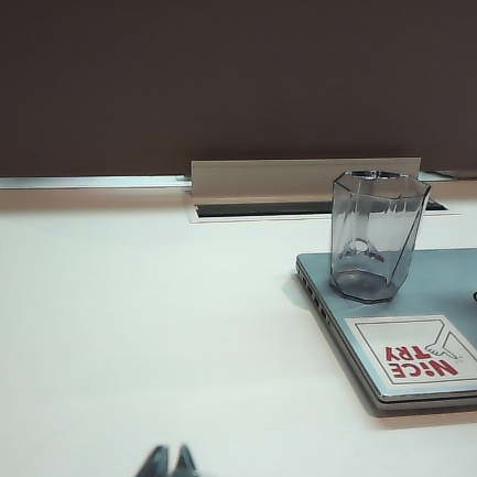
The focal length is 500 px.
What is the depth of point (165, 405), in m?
0.361
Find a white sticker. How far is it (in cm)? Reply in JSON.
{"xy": [418, 350], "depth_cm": 39.6}
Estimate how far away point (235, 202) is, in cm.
75.0
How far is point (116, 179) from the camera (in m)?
0.804
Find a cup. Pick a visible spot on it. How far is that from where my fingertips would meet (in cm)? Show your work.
Where the fingertips would meet: at (171, 464), depth ≈ 9.5 cm
Cup: at (379, 205), depth ≈ 41.5 cm
Ahead = object depth - fingertip depth = 41.5 - 9.5 = 32.0 cm
Right of the fingertips ≈ 14.1 cm
Down from the fingertips ≈ -8.7 cm
Total distance = √(ahead² + right² + down²) = √(32.0² + 14.1² + (-8.7)²) = 36.0 cm
